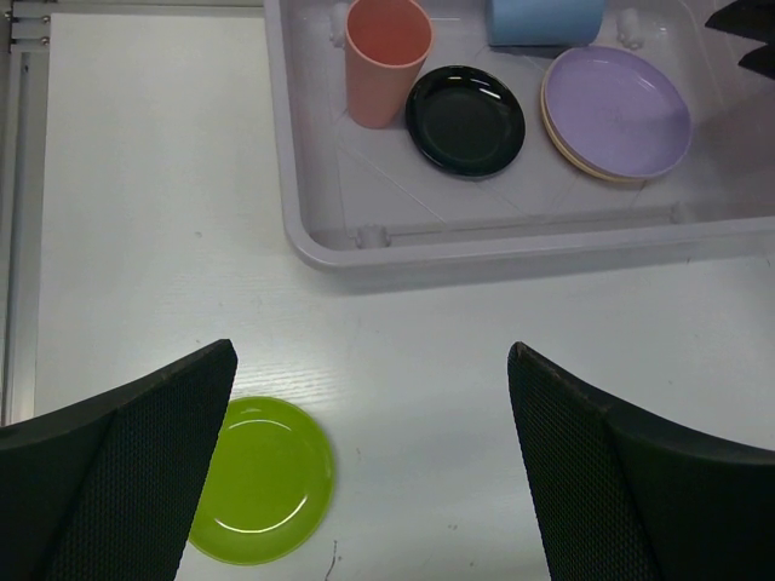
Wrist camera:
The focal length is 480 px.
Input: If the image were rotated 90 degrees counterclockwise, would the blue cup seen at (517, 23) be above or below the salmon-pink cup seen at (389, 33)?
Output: above
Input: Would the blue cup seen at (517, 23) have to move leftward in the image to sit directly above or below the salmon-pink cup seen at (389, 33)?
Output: yes
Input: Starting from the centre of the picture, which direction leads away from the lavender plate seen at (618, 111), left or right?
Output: left
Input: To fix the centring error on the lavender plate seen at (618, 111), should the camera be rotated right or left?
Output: right
